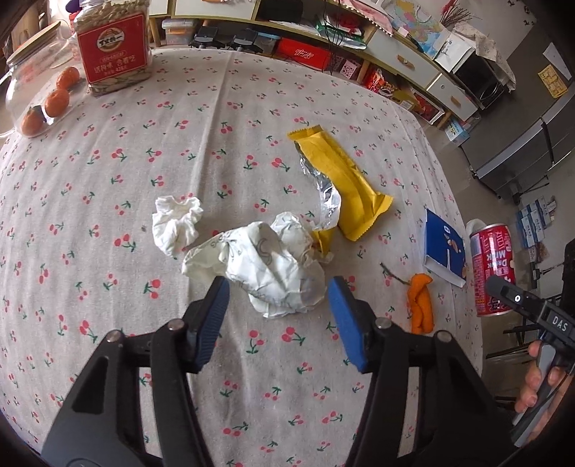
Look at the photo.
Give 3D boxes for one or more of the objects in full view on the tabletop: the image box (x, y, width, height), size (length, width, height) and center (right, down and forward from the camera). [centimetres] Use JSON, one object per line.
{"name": "crumpled white tissue", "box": [182, 212, 144, 106], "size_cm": [8.5, 6.4, 4.8], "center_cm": [-1.6, 2.4, 13.5]}
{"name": "crumpled white tissue", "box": [152, 196, 51, 60], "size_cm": [3.8, 3.4, 2.2], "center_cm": [-7.5, -0.2, 13.8]}
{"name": "yellow snack wrapper", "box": [288, 125, 105, 116], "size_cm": [12.3, 6.9, 1.8], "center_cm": [4.7, -5.8, 20.6]}

